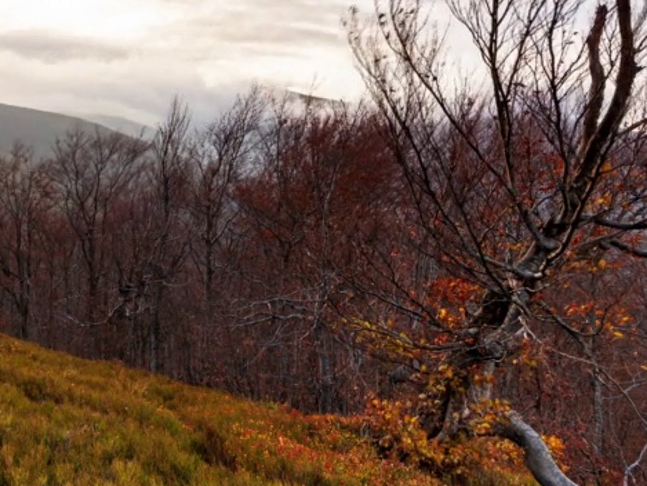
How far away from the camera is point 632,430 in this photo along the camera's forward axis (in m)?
29.8

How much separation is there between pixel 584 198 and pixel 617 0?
95.3 inches

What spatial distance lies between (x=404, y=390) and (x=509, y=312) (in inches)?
271

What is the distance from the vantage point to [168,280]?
34037mm

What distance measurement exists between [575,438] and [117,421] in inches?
822

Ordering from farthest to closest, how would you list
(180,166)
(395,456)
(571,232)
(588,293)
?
(180,166) → (588,293) → (395,456) → (571,232)

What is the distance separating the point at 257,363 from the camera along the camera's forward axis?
32125 mm

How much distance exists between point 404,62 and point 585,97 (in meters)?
2.40

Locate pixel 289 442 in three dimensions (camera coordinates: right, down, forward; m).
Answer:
(-0.72, 3.02, 9.47)

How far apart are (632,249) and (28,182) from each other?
120 feet

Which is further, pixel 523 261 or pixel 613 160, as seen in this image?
pixel 613 160

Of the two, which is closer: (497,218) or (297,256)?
(497,218)

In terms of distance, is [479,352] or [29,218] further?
[29,218]

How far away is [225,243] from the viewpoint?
36.0m

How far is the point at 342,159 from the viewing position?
2707cm

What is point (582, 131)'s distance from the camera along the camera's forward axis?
29.3 ft

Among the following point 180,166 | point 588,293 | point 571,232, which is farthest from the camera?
point 180,166

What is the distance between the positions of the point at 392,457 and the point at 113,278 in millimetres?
36868

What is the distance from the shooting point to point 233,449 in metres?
8.16

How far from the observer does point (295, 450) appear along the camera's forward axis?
349 inches

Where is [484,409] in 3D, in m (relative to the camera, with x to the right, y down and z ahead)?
(2.30, 2.59, 10.62)

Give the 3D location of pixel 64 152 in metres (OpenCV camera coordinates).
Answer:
(-18.31, -6.20, 37.53)

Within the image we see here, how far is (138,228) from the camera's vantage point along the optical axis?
124ft
